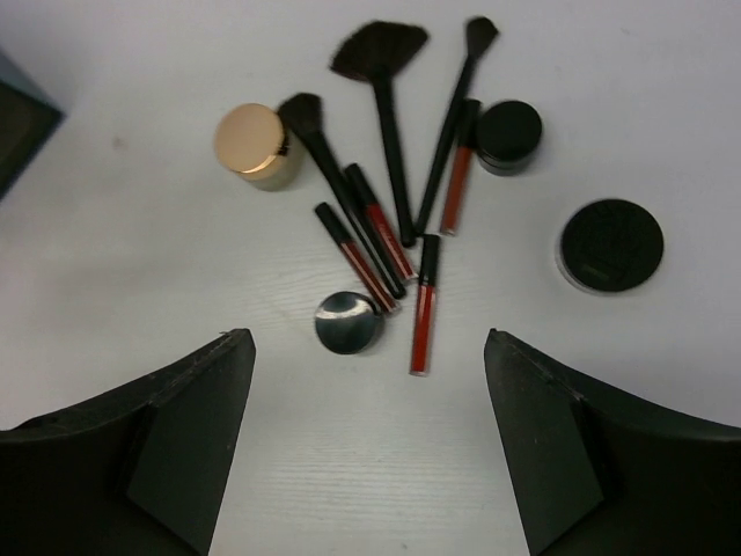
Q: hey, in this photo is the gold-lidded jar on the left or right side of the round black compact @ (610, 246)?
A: Left.
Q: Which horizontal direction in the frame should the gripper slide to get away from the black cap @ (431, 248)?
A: Left.
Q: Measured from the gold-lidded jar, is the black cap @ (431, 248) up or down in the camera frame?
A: Down.
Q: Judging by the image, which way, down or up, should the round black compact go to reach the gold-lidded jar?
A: Up.
